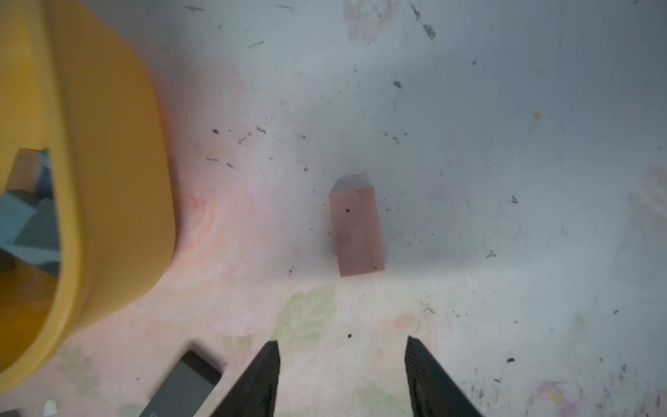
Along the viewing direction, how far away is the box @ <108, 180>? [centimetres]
8.7
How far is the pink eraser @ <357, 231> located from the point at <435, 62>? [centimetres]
10.1
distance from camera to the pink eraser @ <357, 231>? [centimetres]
12.9
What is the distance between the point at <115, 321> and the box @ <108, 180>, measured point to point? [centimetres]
10.5
